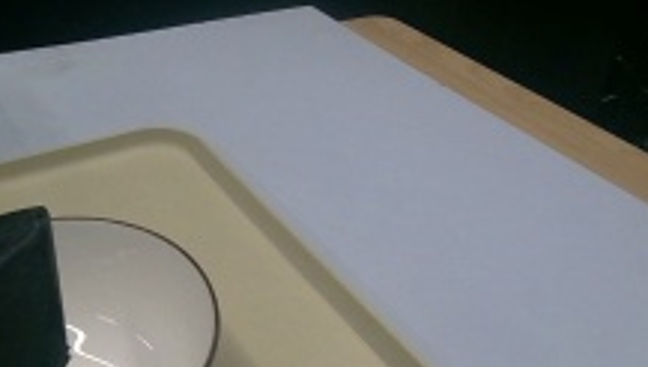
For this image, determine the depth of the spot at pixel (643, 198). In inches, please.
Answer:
~18.2 inches
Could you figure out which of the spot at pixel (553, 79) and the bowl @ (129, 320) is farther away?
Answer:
the spot at pixel (553, 79)
